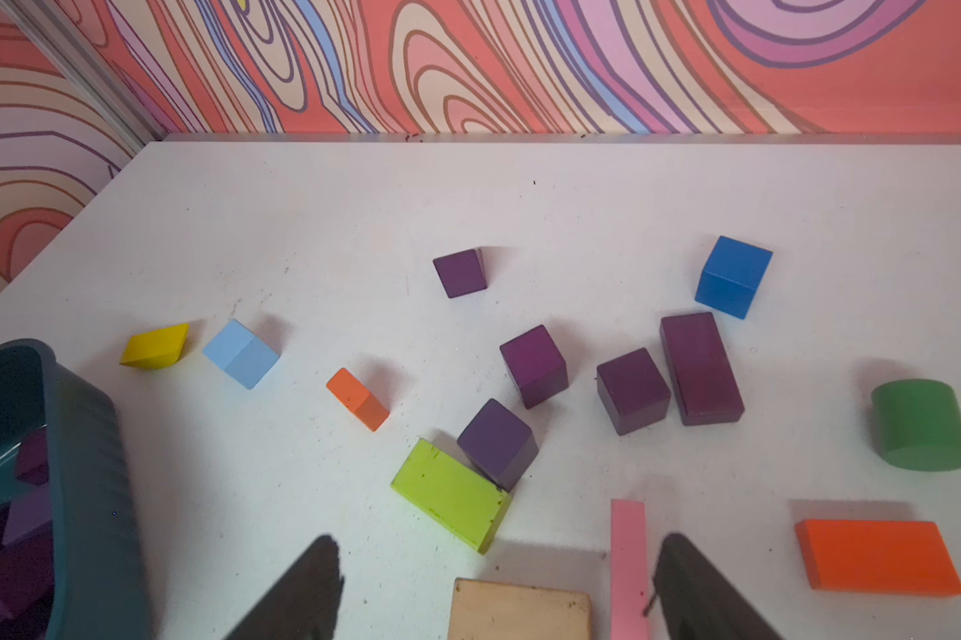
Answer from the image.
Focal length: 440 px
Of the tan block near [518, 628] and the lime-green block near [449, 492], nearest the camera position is the tan block.
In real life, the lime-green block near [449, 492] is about 6.2 cm long.
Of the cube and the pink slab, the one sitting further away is the cube.
